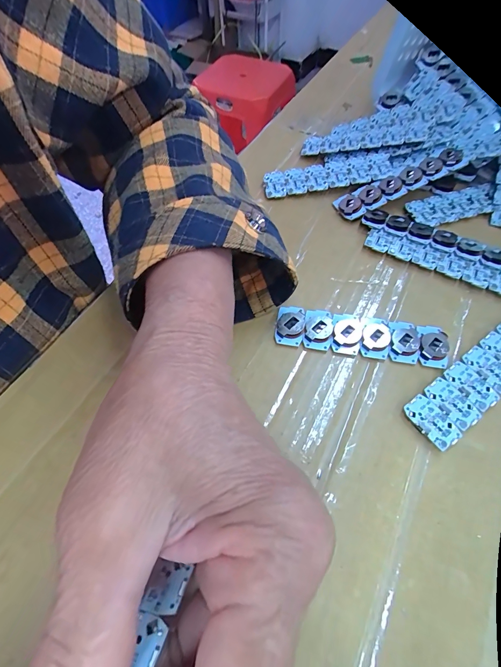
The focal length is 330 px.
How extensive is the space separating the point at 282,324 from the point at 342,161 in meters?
0.179

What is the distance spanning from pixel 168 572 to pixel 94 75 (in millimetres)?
229

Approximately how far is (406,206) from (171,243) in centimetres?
21.6

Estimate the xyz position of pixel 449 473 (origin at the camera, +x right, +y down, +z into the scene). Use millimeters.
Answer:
(105, 75, 177)

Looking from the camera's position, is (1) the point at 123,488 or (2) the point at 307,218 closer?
(1) the point at 123,488

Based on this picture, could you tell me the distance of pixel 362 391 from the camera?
20.1 centimetres

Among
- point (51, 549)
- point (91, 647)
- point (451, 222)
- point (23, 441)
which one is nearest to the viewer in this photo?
point (91, 647)

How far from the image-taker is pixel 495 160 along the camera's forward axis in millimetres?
279

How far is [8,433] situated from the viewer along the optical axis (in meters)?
0.188

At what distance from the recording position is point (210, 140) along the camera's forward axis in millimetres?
227

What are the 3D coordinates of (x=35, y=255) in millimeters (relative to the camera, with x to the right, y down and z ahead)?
(-130, -47, 202)

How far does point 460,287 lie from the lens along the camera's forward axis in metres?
0.239

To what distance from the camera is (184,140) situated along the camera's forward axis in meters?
0.209

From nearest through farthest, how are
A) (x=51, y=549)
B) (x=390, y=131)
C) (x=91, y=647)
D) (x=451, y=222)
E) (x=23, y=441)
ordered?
(x=91, y=647) → (x=51, y=549) → (x=23, y=441) → (x=451, y=222) → (x=390, y=131)

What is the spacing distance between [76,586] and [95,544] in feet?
0.036

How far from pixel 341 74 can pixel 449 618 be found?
0.557 metres

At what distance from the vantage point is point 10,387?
0.659 ft

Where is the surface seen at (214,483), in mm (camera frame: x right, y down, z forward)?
(-10, 40, 88)

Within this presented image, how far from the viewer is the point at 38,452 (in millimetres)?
181

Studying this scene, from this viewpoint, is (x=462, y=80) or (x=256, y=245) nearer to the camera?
(x=256, y=245)

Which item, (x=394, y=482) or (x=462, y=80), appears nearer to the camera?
(x=394, y=482)

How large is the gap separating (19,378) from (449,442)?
0.827 ft

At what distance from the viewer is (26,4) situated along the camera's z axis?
15.1 cm
